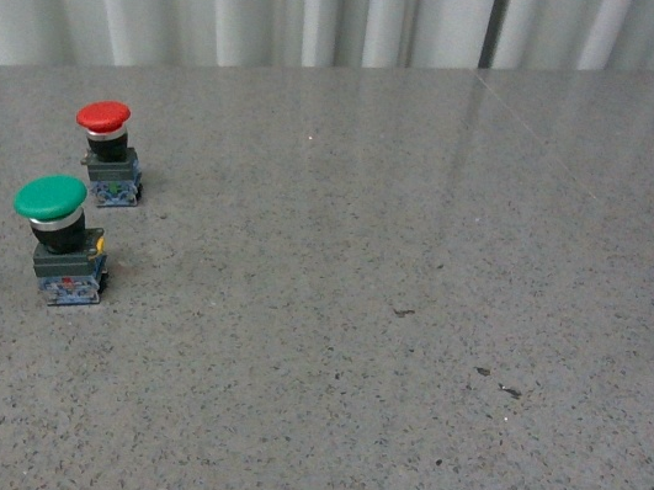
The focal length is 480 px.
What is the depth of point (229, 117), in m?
0.526
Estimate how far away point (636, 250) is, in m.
0.347
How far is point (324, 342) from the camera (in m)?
0.278
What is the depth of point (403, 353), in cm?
27.2
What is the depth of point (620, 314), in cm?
29.8
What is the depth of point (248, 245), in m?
0.348
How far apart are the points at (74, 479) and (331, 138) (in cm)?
36.3
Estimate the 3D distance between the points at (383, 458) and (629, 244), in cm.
26.4
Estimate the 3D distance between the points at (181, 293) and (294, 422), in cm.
11.0
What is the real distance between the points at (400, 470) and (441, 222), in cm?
20.1
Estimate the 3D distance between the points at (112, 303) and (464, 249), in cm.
24.5
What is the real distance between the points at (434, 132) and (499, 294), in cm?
23.4
